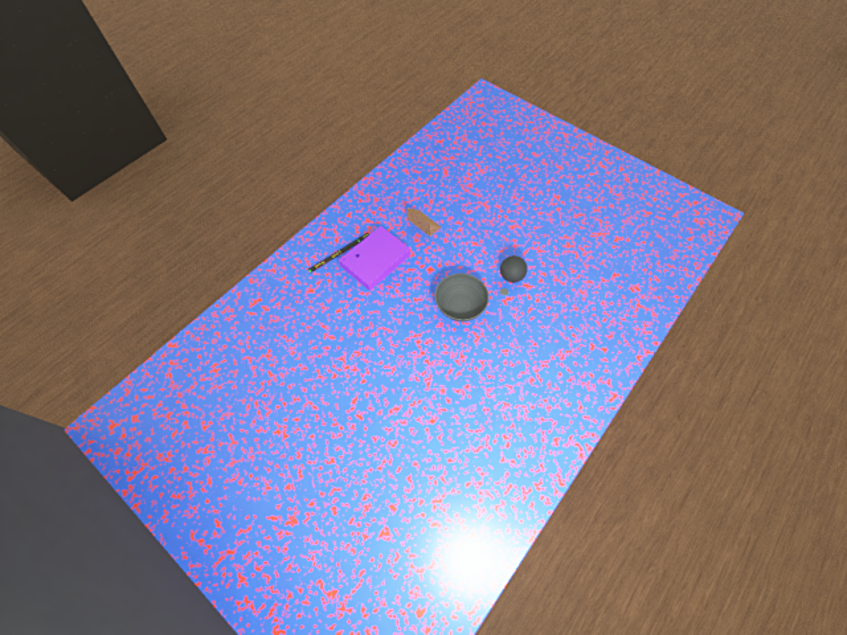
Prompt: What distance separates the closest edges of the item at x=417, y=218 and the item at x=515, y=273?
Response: 20 cm.

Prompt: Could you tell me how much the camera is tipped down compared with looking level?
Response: 63 deg.

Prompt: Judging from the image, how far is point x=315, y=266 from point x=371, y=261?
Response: 15 cm.

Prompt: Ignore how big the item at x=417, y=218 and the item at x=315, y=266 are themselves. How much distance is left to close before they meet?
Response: 11 cm.

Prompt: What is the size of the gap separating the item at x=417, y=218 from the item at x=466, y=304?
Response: 16 cm.

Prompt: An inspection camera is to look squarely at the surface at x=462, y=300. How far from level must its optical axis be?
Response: 89 deg.

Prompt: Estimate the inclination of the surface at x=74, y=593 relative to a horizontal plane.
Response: 90 deg.

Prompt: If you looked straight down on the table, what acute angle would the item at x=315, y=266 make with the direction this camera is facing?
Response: 51 deg.

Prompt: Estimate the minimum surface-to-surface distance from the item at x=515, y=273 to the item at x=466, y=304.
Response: 6 cm.

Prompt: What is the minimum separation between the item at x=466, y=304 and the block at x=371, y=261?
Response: 13 cm.

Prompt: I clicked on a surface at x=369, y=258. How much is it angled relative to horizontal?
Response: 0 deg.

